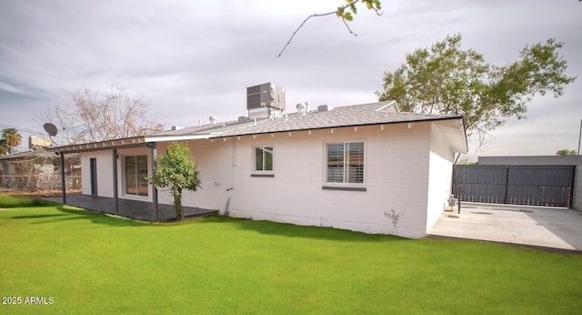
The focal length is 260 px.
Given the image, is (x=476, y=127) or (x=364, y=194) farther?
(x=476, y=127)

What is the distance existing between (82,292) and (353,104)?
34.7 feet

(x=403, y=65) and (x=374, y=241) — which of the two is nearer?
(x=374, y=241)

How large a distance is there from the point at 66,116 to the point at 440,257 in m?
28.5

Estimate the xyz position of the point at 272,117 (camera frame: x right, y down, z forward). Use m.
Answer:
(-0.86, -1.83, 12.21)

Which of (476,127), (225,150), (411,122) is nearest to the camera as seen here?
(411,122)

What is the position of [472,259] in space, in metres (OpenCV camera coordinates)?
(3.52, 1.96, 5.11)

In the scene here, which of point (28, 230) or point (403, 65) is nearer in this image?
point (28, 230)

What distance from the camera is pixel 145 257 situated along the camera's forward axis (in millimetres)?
5266

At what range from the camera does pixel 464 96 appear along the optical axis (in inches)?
686

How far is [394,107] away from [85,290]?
12588 millimetres

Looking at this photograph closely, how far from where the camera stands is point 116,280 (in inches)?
161

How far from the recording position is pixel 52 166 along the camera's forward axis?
73.9ft

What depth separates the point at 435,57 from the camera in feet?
59.7

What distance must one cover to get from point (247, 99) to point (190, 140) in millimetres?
3668

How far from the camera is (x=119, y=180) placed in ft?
47.1

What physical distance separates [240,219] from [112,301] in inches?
238

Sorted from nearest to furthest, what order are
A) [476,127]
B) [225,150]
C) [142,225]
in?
[142,225] < [225,150] < [476,127]

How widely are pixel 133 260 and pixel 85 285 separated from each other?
112cm

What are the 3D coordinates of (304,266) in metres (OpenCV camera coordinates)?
(0.24, 1.97, 4.79)

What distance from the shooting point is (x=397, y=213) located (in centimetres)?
689

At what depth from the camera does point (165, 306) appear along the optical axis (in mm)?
3318

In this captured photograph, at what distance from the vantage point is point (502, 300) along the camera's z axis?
11.5 ft
